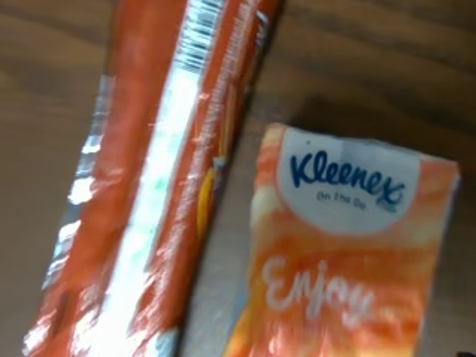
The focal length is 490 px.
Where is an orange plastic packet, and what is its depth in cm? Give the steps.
Pixel: (354, 194)
Edge pixels: (250, 252), (427, 295)
Span in the image = √((427 - 250)² + (295 - 252)²) = 182 px
Physical span ≈ 4.8 cm
Depth = focal length · physical span / span in the image = 490 · 4.8 / 182 = 12.9 cm
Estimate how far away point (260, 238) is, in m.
0.130
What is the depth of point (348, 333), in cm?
12.7
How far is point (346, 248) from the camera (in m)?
0.125
